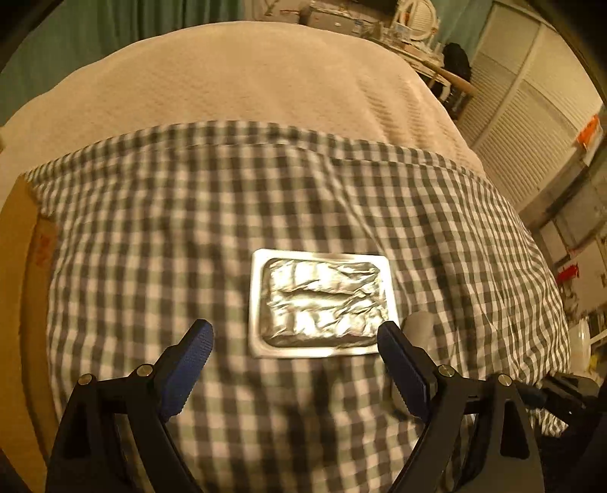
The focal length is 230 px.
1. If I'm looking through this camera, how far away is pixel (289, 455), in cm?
Depth: 10.6 centimeters.
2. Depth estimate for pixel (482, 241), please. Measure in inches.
7.4 inches.
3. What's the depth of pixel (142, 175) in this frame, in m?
Its depth is about 0.159 meters.
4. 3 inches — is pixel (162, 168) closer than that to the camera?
Nope
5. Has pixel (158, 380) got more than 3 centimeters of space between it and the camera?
Yep
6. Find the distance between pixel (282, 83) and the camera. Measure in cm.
The camera is 21.4 centimeters from pixel (282, 83).
